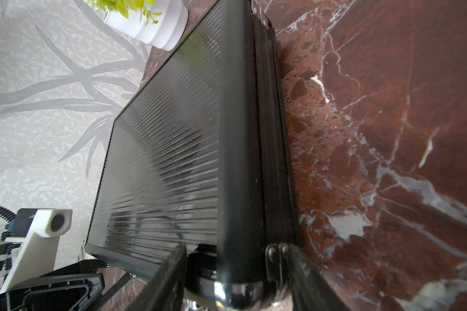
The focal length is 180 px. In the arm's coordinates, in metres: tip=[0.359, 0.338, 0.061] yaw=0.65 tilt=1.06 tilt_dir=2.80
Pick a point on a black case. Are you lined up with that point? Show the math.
Black case: pixel (196, 181)
Where the gripper would land if it went straight down: (236, 253)
Gap right in the image ≈ -0.024 m
Gap up in the image ≈ 0.037 m
Image right, in the arm's axes = (cos(yaw), sin(yaw)) = (cos(0.65), sin(0.65)) = (0.796, 0.605)
Image up, in the arm's axes = (-sin(yaw), cos(yaw)) = (-0.605, 0.796)
Move = gap right × image right + gap up × image up = -0.024 × (0.796, 0.605) + 0.037 × (-0.605, 0.796) = (-0.041, 0.015) m
New position = tip + move = (0.359, 0.338) + (-0.041, 0.015) = (0.318, 0.353) m
Distance to move = √((-0.041)² + 0.015²) = 0.044 m
Lined up (within 0.02 m)? 0.044 ≥ 0.02, so no
